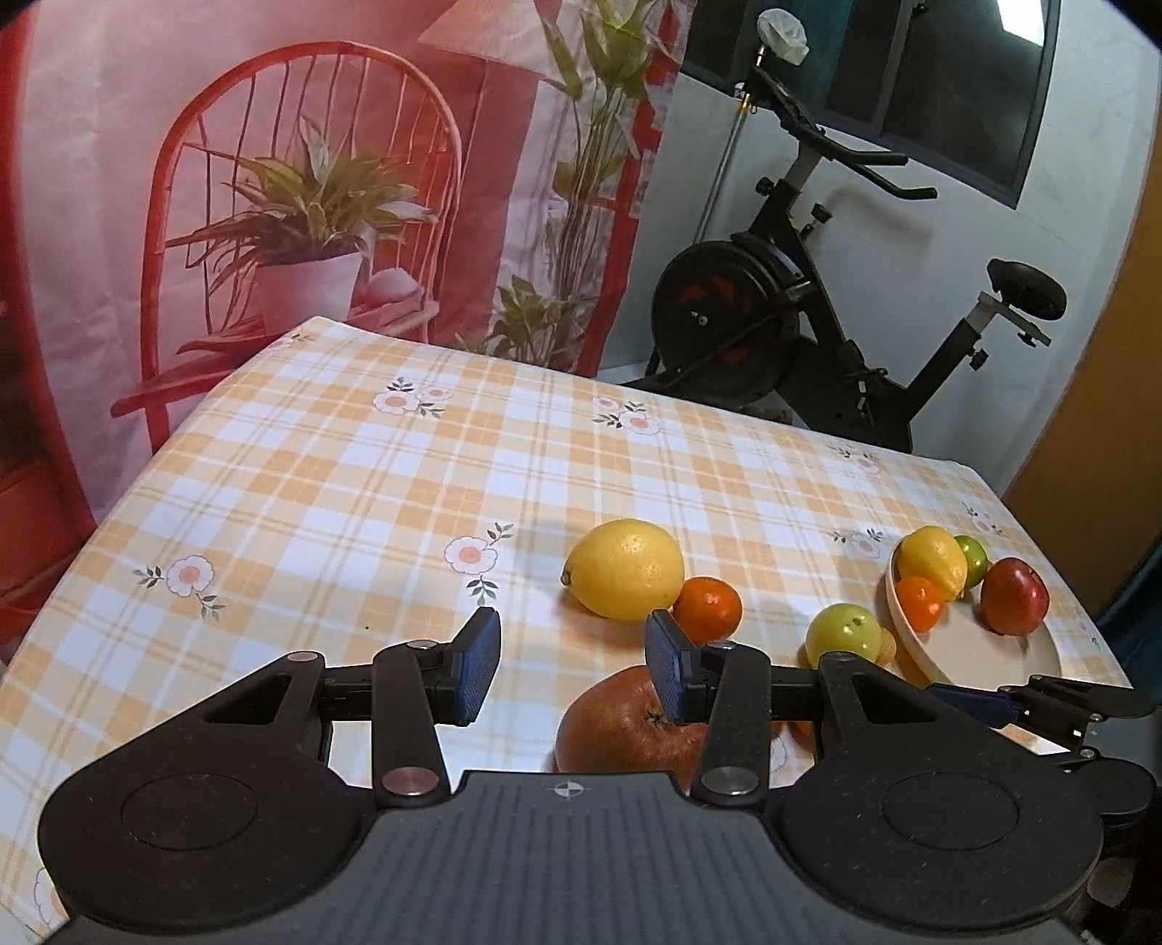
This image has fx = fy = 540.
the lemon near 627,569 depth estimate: 10.7 inches
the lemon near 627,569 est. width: 2.3 inches
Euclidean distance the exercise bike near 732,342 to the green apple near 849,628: 49.8 inches
